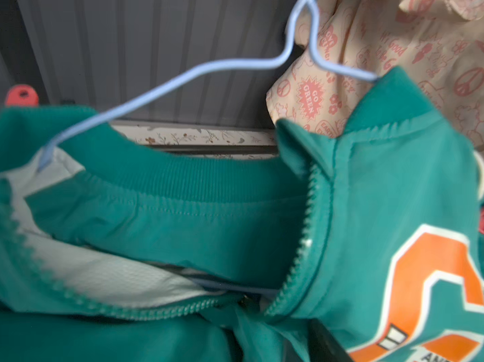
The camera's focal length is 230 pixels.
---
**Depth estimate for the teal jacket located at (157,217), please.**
Approx. 0.118 meters.

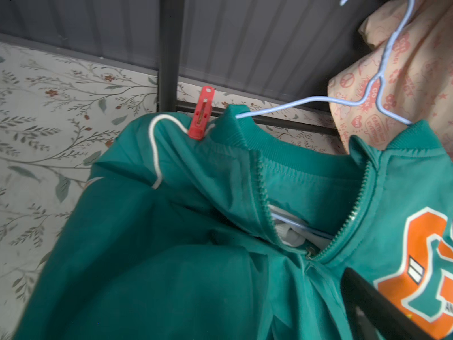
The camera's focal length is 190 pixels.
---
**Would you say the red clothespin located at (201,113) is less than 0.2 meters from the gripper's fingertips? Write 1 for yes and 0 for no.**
1

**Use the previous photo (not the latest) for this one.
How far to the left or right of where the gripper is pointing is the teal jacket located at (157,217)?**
Left: 0.041 meters.

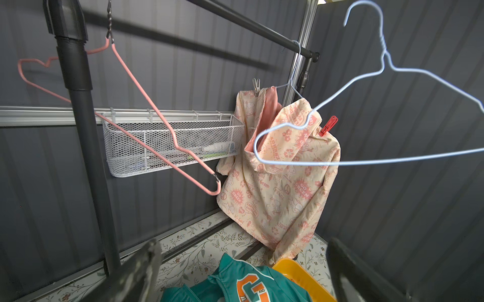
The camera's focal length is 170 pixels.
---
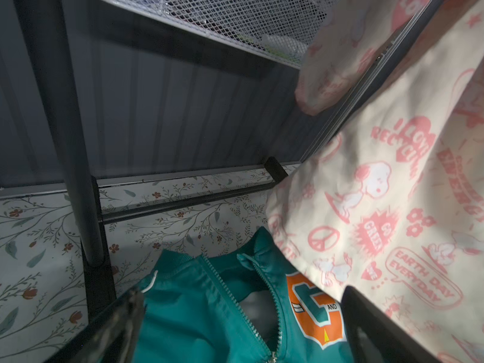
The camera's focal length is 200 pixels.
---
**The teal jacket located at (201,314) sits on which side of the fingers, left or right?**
Left.

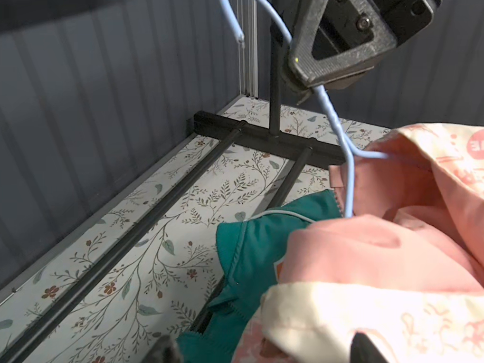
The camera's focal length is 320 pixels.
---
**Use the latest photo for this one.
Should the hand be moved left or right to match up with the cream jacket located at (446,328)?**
Right.

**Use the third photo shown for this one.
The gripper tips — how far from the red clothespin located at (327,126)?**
Approx. 0.428 meters.

